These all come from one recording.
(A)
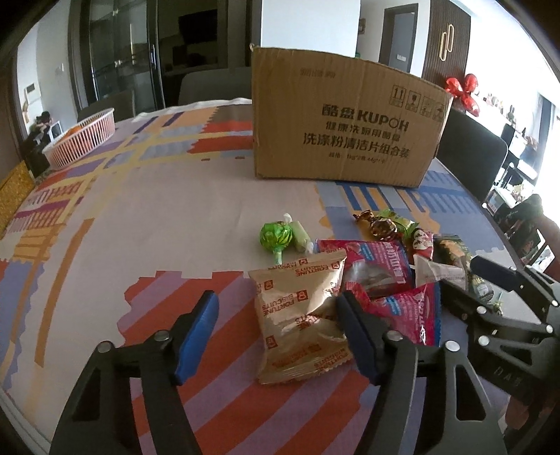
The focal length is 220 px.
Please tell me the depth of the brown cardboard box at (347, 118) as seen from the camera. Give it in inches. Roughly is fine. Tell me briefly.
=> 7 in, roughly.
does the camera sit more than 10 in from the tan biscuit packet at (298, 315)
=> nope
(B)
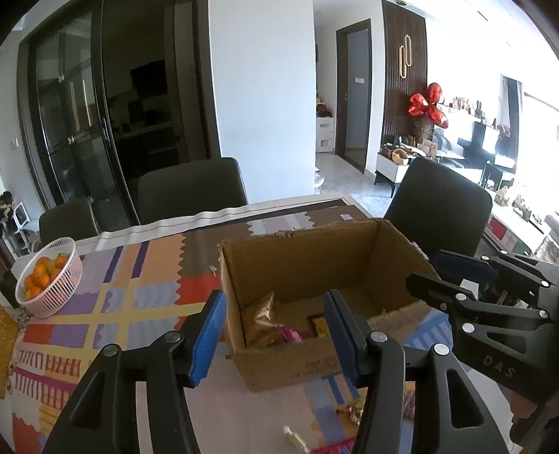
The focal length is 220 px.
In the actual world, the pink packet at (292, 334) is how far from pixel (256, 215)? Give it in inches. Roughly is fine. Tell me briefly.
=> 15 in or so.
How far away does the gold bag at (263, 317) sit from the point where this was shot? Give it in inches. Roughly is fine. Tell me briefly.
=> 11 in or so.
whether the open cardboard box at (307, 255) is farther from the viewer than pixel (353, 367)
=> yep
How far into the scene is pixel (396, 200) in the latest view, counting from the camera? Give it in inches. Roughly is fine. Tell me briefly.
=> Estimated at 31 in.
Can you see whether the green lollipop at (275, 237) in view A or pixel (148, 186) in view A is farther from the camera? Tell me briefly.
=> My answer is pixel (148, 186) in view A.
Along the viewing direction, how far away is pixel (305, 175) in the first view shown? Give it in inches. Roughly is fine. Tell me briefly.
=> It's 10 in away.
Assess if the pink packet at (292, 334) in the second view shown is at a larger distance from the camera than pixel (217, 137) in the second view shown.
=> nope
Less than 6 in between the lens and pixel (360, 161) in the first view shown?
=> nope
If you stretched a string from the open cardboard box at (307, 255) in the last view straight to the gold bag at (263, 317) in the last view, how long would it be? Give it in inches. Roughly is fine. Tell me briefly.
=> Somewhere around 4 in.
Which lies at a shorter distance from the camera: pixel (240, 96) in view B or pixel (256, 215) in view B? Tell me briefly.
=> Pixel (256, 215) in view B is the nearer one.
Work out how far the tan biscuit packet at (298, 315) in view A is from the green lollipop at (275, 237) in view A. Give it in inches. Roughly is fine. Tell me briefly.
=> Roughly 3 in in a straight line.
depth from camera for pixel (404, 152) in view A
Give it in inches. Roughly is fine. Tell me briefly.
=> I'd estimate 8 in.
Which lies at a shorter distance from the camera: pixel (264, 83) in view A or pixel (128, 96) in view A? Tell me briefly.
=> The nearer one is pixel (264, 83) in view A.
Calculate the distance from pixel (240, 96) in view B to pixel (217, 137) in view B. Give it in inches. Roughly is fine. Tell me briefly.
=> 11 in
